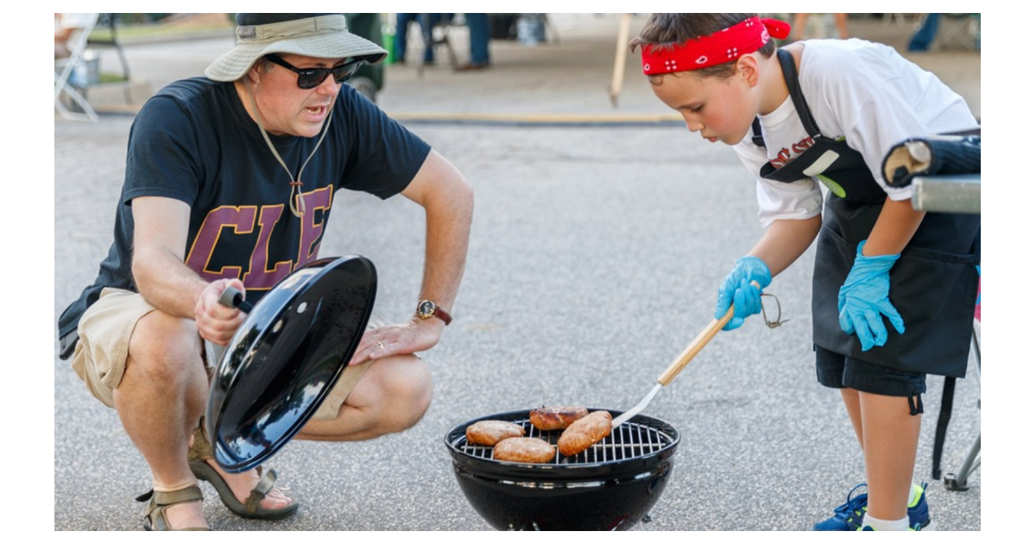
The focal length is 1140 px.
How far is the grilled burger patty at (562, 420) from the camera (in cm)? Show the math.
Endpoints: (529, 413), (589, 413)
Actual size ≈ 13.8 cm
Size in pixels = 589 − 529 = 60 px
Depth = focal length × actual size / size in pixels = 1140 × 13.8 / 60 = 262.2 cm
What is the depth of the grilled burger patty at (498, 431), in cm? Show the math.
Endpoints: (465, 433), (524, 433)
Actual size ≈ 13.4 cm
Size in pixels = 524 − 465 = 59 px
Depth = focal length × actual size / size in pixels = 1140 × 13.4 / 59 = 258.9 cm
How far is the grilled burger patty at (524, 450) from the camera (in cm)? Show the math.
Endpoints: (493, 448), (556, 452)
Actual size ≈ 13.5 cm
Size in pixels = √((556 − 493)² + (452 − 448)²) = 63 px
Depth = focal length × actual size / size in pixels = 1140 × 13.5 / 63 = 244.3 cm
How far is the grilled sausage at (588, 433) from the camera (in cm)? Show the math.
Endpoints: (557, 449), (612, 416)
Actual size ≈ 13.9 cm
Size in pixels = √((612 − 557)² + (449 − 416)²) = 64 px
Depth = focal length × actual size / size in pixels = 1140 × 13.9 / 64 = 247.6 cm
